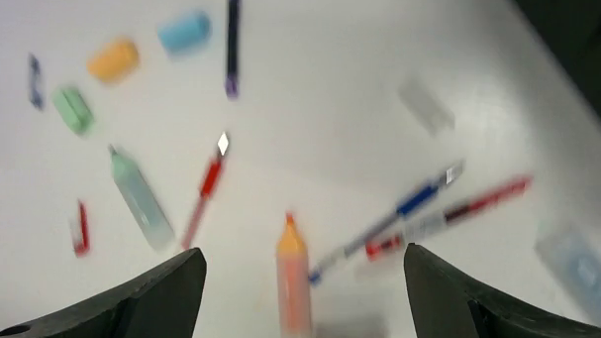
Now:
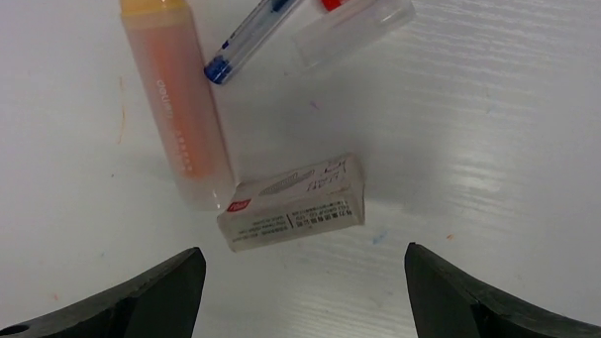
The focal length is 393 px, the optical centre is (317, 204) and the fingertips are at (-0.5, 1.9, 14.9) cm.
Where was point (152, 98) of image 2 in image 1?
[280, 290]
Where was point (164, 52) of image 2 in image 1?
[291, 268]
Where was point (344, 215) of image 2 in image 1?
out of view
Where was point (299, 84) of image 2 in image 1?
[353, 291]
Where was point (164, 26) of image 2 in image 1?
[294, 258]
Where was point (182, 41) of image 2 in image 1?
[301, 265]
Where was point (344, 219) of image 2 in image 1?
out of view
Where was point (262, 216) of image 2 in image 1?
out of view
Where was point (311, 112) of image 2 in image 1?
[358, 305]
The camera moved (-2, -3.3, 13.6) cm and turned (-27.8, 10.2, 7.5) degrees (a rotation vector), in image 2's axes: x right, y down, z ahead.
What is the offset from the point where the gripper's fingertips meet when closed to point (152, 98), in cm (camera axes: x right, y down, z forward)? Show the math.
Same point in image 1: (280, 290)
Lens distortion: small
With the camera's turn undone = (280, 290) rotated by (27.8, -10.2, -7.5) degrees = (205, 104)
Parallax in x = 205 − 152 = 53 px
Pixels from centre = 205 − 317 = -112 px
Depth = (focal length × move right − pixels from centre × move ahead) ÷ parallax = (393 × (-2) − (-112) × 13.6) ÷ 53 = (-786 − (-1523.2)) ÷ 53 = 737.2 ÷ 53 = 13.9 cm
Right of the camera = (x − centre x) × depth ÷ focal length = (152 − 317) × 13.9 ÷ 393 = -5.8 cm
Down from the camera = (y − centre y) × depth ÷ focal length = (98 − 204) × 13.9 ÷ 393 = -3.7 cm
Offset = (right, down, depth) − fingertips = (-5.8, -3.7, 13.9) − (-0.5, 1.9, 14.9) = (-5.3, -5.6, -1.0) cm
Between the fingers? no
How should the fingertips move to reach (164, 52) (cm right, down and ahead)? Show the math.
Same point in image 1: (291, 268)
Lens distortion: small
With the camera's turn undone = (291, 268) rotated by (27.8, -10.2, -7.5) degrees = (211, 79)
Parallax in x = 211 − 164 = 47 px
Pixels from centre = 211 − 317 = -106 px
Depth = (focal length × move right − pixels from centre × move ahead) ÷ parallax = (393 × (-2) − (-106) × 13.6) ÷ 47 = (-786 − (-1441.6)) ÷ 47 = 655.6 ÷ 47 = 13.9 cm
Right of the camera = (x − centre x) × depth ÷ focal length = (164 − 317) × 13.9 ÷ 393 = -5.4 cm
Down from the camera = (y − centre y) × depth ÷ focal length = (52 − 204) × 13.9 ÷ 393 = -5.4 cm
Offset = (right, down, depth) − fingertips = (-5.4, -5.4, 13.9) − (-0.5, 1.9, 14.9) = (-4.9, -7.3, -1.0) cm
Between the fingers? no
